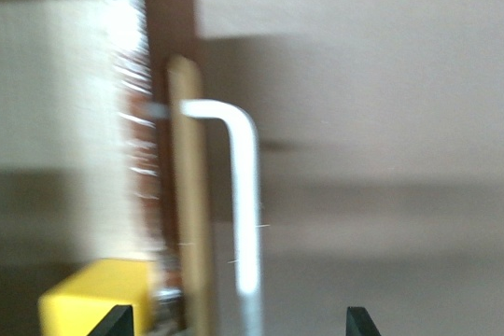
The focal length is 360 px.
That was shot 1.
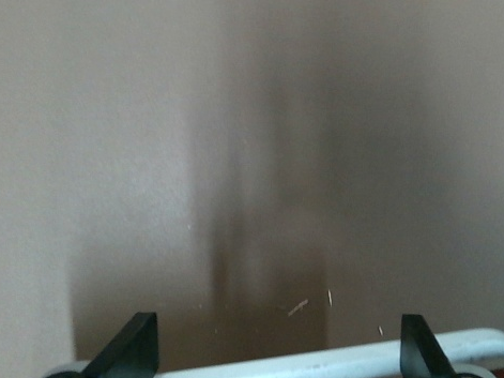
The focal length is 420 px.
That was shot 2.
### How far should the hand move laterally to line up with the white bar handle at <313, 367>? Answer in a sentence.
The side offset from the fingertips to the white bar handle at <313, 367> works out to 1.3 centimeters right.

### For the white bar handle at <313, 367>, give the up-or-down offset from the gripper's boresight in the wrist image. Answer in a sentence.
The TCP, moving up or down in the tool frame to center on the white bar handle at <313, 367>, needs to go 1.1 centimeters down.

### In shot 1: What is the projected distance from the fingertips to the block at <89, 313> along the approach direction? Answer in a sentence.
Only counting the approach direction, the block at <89, 313> is forward of the fingertip plane by 1.3 centimeters.

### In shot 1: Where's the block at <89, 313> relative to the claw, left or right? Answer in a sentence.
To reach the block at <89, 313>, the hand has to go left.

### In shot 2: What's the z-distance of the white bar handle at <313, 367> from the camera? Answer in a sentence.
From where the picture was taken, the white bar handle at <313, 367> is about 15.4 centimeters away.

